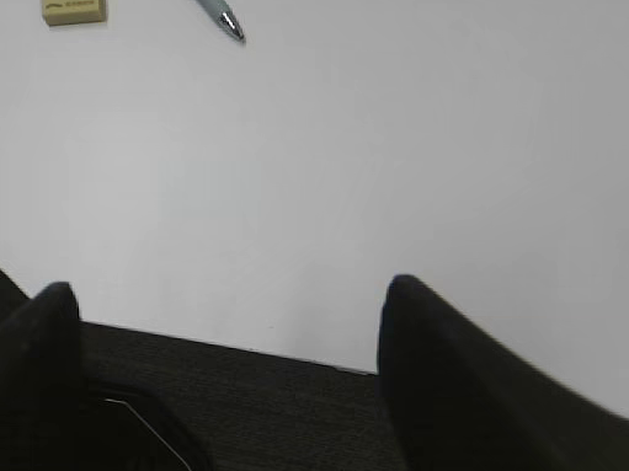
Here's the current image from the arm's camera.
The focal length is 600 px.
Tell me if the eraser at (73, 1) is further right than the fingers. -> No
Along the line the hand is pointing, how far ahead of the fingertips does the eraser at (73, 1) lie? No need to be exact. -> About 25 cm
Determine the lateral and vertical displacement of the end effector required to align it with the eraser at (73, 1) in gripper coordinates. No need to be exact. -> Left: 8 cm, then up: 3 cm
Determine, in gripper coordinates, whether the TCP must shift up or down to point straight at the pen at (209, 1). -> Up
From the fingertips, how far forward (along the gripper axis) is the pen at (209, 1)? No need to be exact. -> About 25 cm
